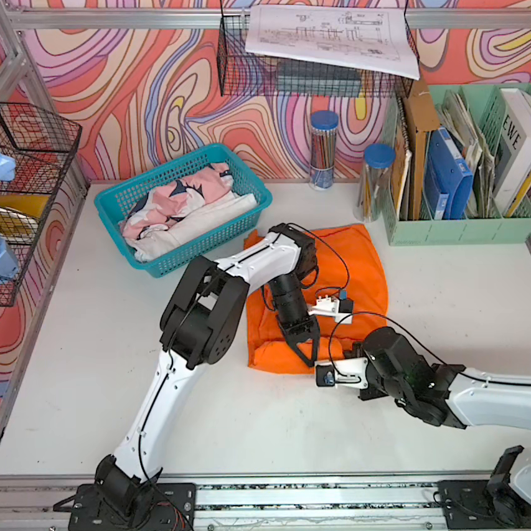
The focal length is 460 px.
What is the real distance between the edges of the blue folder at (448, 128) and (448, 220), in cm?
20.3
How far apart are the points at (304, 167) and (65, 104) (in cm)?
60.8
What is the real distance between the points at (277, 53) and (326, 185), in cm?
49.9
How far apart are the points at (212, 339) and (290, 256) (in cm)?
20.6
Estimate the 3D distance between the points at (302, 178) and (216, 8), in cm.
51.3
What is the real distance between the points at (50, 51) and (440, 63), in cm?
84.9
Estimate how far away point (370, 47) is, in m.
0.80
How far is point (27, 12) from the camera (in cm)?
89.7
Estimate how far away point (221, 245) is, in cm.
107.2
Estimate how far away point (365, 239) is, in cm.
106.5
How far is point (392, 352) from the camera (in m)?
0.68
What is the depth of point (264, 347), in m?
0.86
